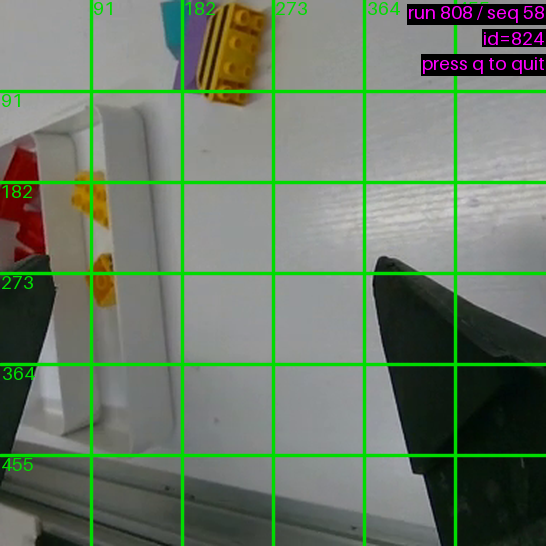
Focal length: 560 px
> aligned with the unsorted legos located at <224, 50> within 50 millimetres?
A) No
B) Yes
A
